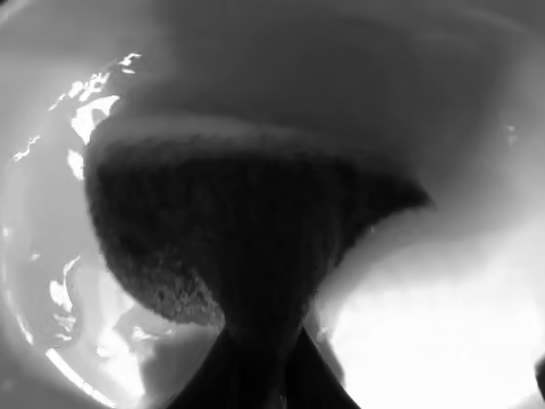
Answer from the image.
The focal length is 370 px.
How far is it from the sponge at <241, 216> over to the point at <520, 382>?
Approx. 105 mm
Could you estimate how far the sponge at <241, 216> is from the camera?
Approx. 75 mm
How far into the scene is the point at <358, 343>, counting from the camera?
Approx. 107 mm
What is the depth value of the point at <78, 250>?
Approx. 92 mm
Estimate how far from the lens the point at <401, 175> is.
Approx. 82 mm
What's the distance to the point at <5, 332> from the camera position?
Approx. 103 mm
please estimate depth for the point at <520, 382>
Approx. 114 mm
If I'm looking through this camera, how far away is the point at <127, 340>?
Approx. 107 mm
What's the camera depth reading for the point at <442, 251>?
Approx. 91 mm
